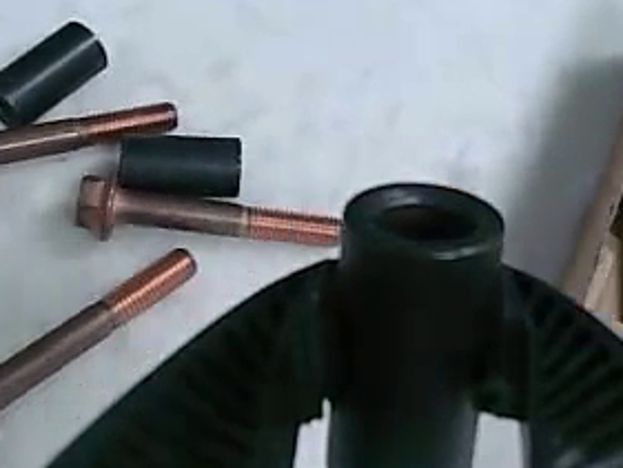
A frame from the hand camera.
distance from camera to the black sleeve at (420,258)	4.6 inches
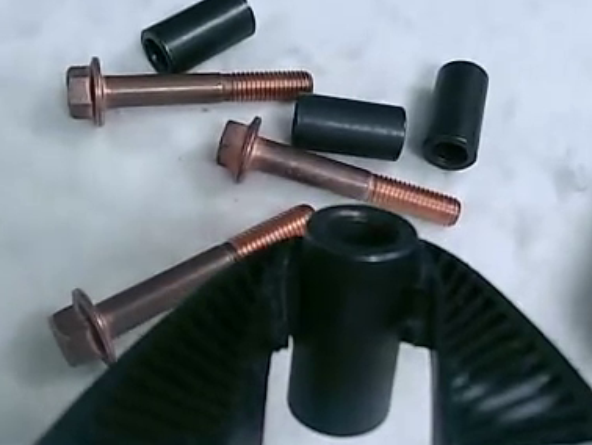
distance from camera to the black sleeve at (346,317)	4.8 inches
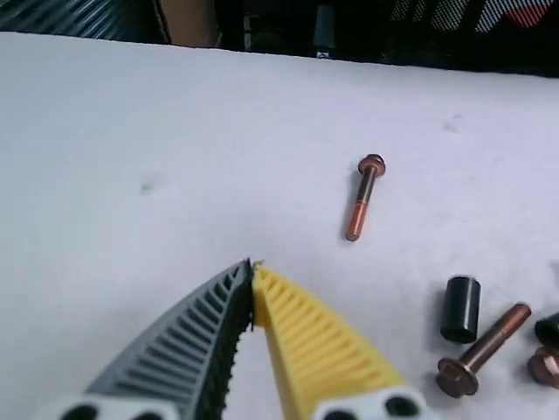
distance from camera to the lone bolt at (362,197)	10.4 inches
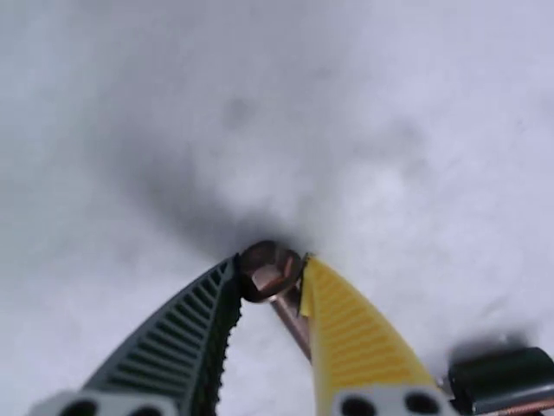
distance from camera to the copper hex-head bolt at (269,271)	4.4 inches
